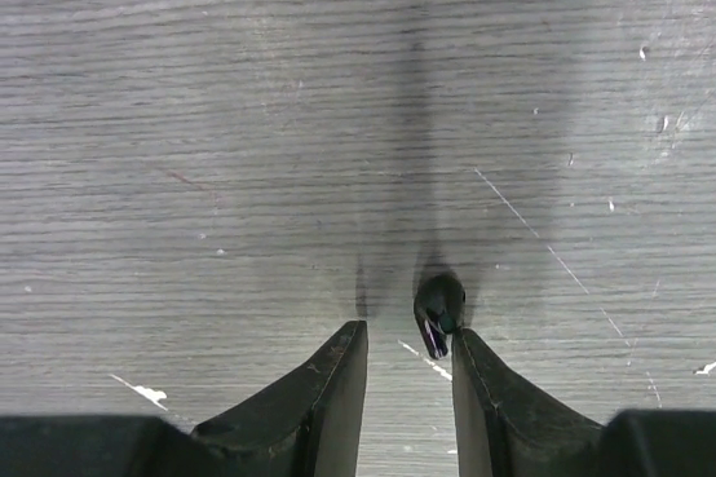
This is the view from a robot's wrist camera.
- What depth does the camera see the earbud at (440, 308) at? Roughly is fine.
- Around 14 cm.
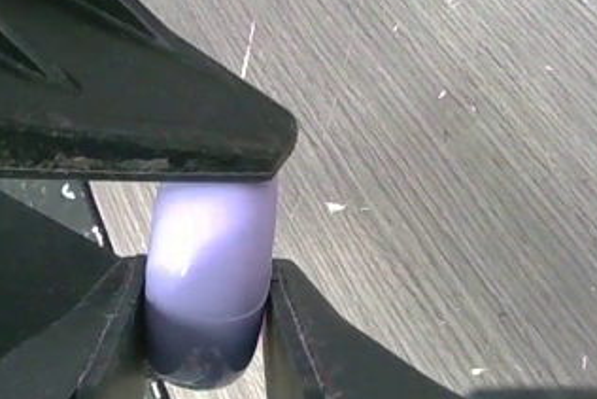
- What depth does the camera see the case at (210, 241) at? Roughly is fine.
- Around 11 cm.
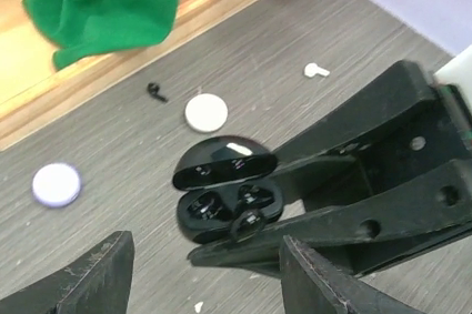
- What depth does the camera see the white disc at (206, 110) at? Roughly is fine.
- Around 52 cm.
